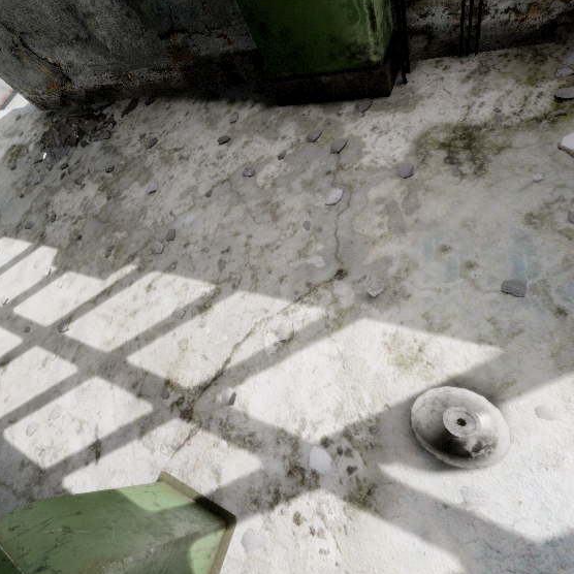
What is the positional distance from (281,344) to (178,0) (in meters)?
4.25

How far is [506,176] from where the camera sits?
110 inches

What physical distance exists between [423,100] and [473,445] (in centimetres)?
326

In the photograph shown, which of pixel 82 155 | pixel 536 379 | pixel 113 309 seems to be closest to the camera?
pixel 536 379

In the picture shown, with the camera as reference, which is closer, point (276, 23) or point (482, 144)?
point (482, 144)

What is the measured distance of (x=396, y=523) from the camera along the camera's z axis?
2099mm

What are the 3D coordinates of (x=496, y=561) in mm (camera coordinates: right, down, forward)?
(1232, 1617, 1842)

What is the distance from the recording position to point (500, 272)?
2.50 meters

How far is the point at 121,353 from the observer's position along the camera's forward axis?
370 cm

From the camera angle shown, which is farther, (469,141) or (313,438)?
(469,141)

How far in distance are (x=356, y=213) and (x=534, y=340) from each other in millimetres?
1794

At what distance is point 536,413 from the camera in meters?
2.05

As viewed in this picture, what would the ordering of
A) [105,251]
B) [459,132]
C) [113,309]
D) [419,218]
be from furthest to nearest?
[105,251]
[113,309]
[459,132]
[419,218]

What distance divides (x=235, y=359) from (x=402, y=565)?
1958mm

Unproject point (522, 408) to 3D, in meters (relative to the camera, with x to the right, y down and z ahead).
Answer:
(1.54, 0.80, 2.09)

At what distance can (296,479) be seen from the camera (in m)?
2.45

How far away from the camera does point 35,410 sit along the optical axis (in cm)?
388

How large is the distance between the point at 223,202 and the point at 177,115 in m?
2.24

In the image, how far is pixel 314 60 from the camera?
3.64 metres

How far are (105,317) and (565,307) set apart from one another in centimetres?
450

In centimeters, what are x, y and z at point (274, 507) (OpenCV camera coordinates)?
(-10, 168, 243)

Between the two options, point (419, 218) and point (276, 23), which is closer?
point (419, 218)

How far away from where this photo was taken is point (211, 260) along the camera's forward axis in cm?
374
